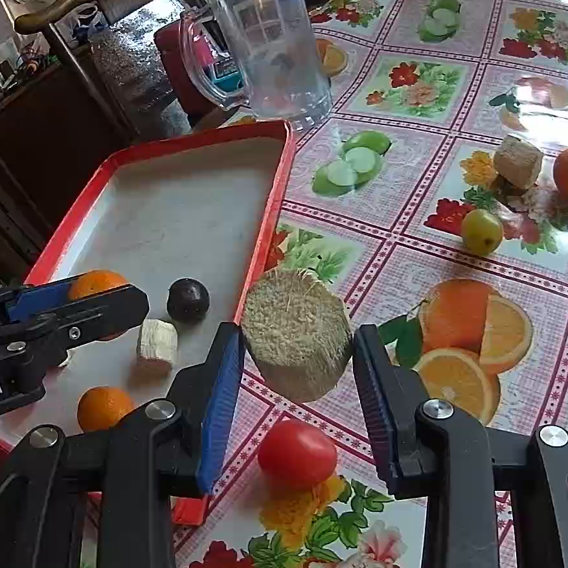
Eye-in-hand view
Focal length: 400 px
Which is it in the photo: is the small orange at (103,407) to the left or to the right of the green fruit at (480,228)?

left

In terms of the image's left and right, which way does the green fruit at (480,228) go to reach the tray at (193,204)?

left

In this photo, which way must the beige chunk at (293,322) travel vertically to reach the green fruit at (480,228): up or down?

up

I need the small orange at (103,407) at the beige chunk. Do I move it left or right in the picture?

right

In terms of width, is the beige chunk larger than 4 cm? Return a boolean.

false

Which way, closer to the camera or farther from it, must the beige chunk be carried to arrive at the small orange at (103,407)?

farther

